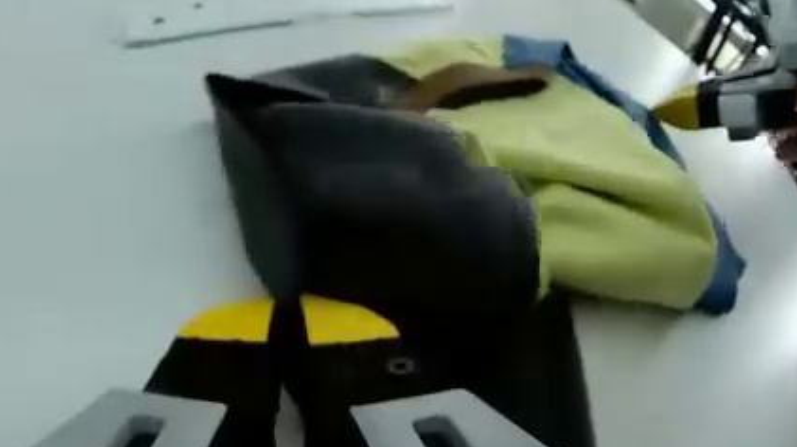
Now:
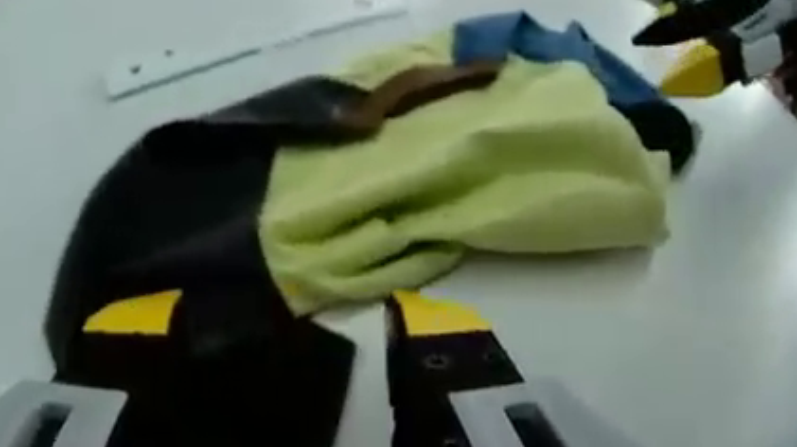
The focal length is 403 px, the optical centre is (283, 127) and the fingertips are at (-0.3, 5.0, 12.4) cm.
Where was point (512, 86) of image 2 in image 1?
[554, 102]
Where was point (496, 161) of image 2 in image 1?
[553, 177]
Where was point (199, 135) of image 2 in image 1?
[249, 96]
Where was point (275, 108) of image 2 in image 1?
[320, 81]
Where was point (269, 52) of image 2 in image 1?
[301, 25]
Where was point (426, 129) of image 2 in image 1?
[482, 127]
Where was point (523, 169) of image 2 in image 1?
[577, 190]
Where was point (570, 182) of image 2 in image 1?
[628, 221]
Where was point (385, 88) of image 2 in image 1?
[433, 79]
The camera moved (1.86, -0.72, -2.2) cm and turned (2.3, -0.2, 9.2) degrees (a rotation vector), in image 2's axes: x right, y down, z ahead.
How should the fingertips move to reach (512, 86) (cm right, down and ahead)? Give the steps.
Same point in image 1: (554, 102)
Lens distortion: too large to triangulate
Estimated depth ≈ 25.8 cm
Right of the camera ≈ 16.6 cm
Down from the camera ≈ -3.0 cm
Offset = (right, down, depth) − fingertips = (16.6, -3.0, 25.8) − (-0.3, 5.0, 12.4) = (16.9, -8.0, 13.4) cm
Would closing now pinch that exact spot? no
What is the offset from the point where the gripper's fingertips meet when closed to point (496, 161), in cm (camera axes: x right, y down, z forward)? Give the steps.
Same point in image 1: (553, 177)
Lens distortion: too large to triangulate
Estimated depth ≈ 16.4 cm
Right of the camera ≈ 9.7 cm
Down from the camera ≈ 1.6 cm
Offset = (right, down, depth) − fingertips = (9.7, 1.6, 16.4) − (-0.3, 5.0, 12.4) = (10.0, -3.4, 4.0) cm
Would closing now pinch that exact spot? no
